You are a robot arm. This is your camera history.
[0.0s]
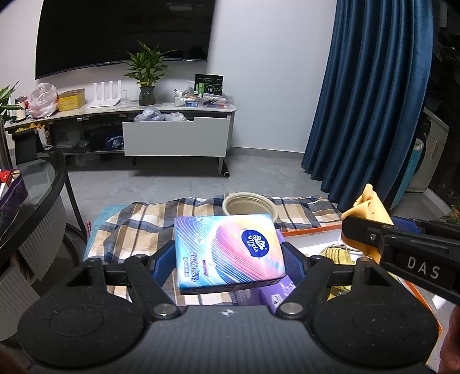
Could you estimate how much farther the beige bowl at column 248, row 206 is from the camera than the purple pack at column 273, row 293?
157 mm
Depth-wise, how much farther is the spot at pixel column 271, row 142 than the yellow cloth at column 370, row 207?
1652 mm
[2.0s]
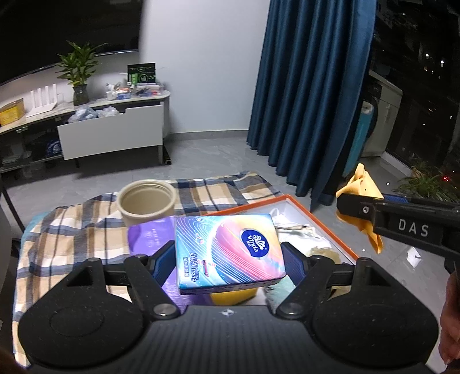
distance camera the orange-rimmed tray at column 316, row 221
359 mm
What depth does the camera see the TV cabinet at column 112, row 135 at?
1005 mm
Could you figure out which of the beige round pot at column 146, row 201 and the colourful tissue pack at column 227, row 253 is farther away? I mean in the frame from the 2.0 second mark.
the beige round pot
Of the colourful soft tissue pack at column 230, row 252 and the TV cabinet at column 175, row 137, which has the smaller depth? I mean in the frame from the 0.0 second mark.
the colourful soft tissue pack
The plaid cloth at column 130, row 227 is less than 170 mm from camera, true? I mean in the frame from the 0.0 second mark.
no
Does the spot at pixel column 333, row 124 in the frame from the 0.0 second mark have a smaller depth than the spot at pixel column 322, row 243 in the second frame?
no
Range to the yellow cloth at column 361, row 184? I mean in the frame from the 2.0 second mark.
157 mm
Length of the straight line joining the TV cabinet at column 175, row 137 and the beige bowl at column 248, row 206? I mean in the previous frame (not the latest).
912 mm
